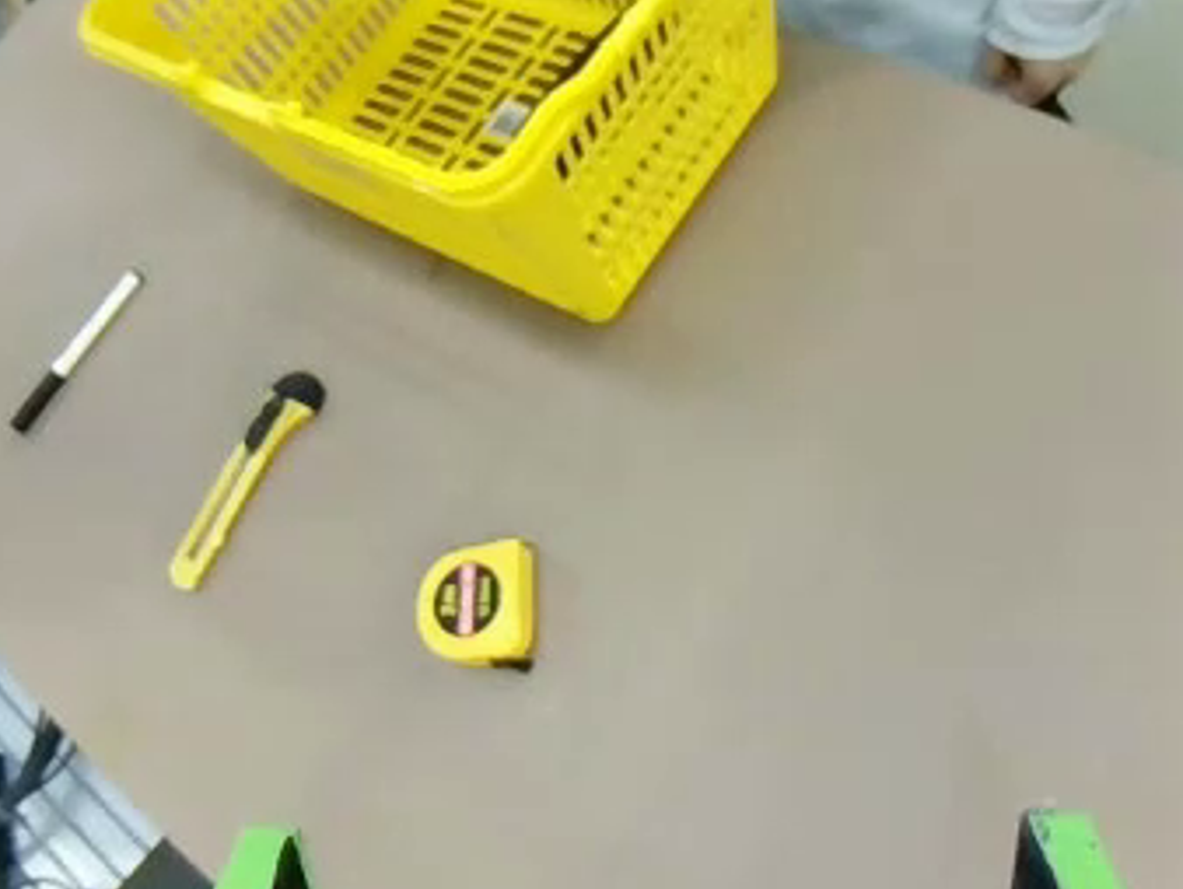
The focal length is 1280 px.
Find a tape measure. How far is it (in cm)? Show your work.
Position in the image: (477, 603)
Opposite edges: (477, 544), (477, 666)
Apparent size = 666 − 544 = 122 px
Actual size ≈ 6.2 cm
Distance from the camera = focal length × actual size ÷ apparent size = 1280 × 6.2 ÷ 122 = 65.0 cm
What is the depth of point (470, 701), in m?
0.627
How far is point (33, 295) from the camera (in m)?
0.842
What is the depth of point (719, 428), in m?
0.652
